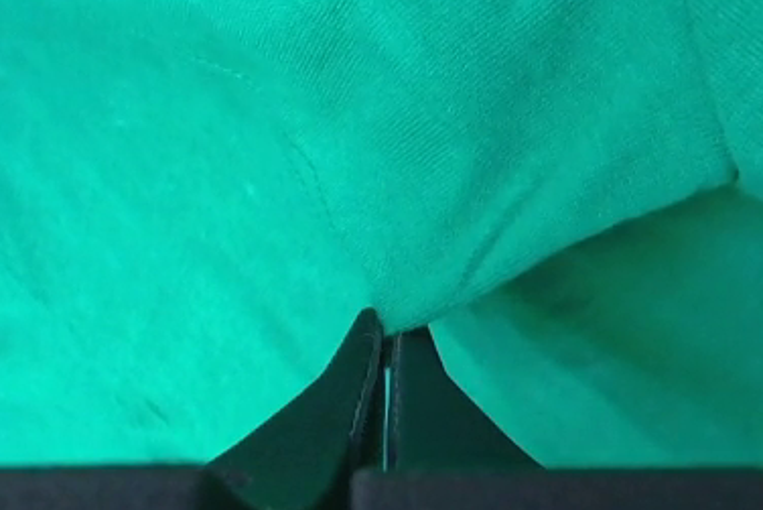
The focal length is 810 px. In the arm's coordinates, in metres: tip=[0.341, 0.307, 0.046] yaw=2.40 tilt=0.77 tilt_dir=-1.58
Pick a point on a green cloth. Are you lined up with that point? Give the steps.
Green cloth: at (439, 263)
Going straight down, the gripper lands at: (456, 285)
Offset right in the picture ≈ 0.006 m, ignoring height (the point only appears left of the landing spot because of the viewpoint)
Offset up in the picture ≈ 0.012 m
Picture right, in the arm's axes = (cos(yaw), sin(yaw)) = (cos(2.40), sin(2.40)) = (-0.737, 0.675)
Picture up, in the arm's axes = (-sin(yaw), cos(yaw)) = (-0.675, -0.737)
Move = offset right × picture right + offset up × picture up = 0.006 × (-0.737, 0.675) + 0.012 × (-0.675, -0.737) = (-0.013, -0.005) m
Goal = tip + move = (0.341, 0.307) + (-0.013, -0.005) = (0.328, 0.302) m
Length of the move = √((-0.013)² + (-0.005)²) = 0.014 m
Lined up (within 0.02 m)? 0.014 < 0.02, so yes
